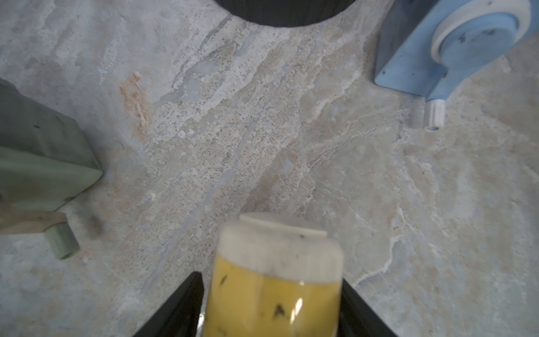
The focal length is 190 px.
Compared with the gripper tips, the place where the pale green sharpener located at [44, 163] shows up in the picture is higher.
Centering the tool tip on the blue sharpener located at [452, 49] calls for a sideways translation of 10.0 centimeters to the right.
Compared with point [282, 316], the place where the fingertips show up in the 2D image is higher.
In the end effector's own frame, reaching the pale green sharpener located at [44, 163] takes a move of 12.0 centimeters to the left, 4.6 centimeters up and 3.1 centimeters forward.
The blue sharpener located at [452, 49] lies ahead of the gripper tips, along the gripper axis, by 5.5 centimeters.
